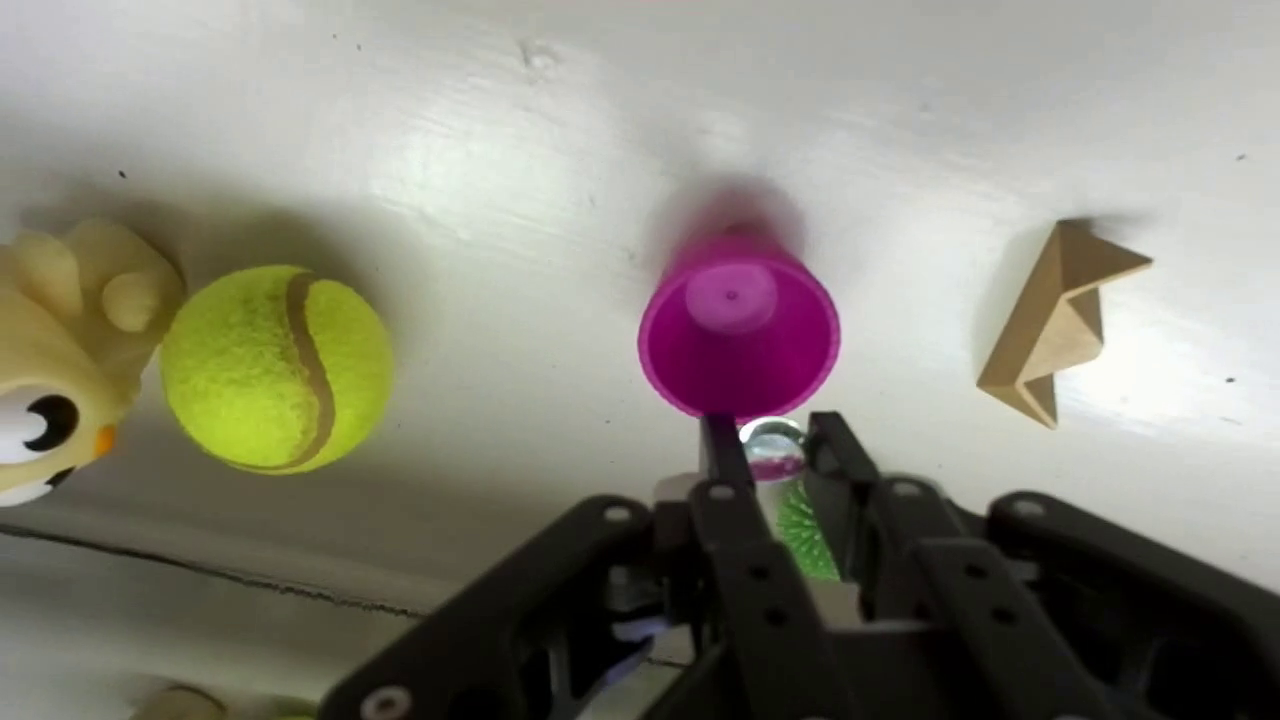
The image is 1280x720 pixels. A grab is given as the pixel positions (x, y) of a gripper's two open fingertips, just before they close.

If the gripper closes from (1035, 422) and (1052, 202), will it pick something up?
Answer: Yes

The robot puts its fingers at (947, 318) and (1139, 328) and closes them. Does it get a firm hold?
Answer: Yes

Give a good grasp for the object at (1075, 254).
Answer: [[984, 309], [1107, 329]]

